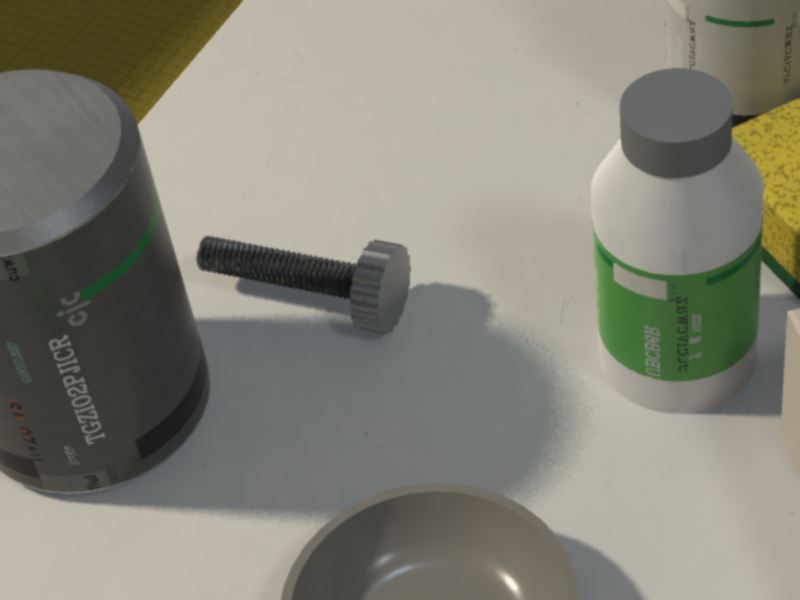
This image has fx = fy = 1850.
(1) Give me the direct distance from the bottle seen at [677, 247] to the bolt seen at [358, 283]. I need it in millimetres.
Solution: Approximately 112 mm.
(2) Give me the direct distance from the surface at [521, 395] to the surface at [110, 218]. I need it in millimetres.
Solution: Approximately 145 mm.
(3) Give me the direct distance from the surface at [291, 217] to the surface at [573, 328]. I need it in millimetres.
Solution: Approximately 110 mm.
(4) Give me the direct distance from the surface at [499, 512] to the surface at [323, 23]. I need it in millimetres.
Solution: Approximately 253 mm.
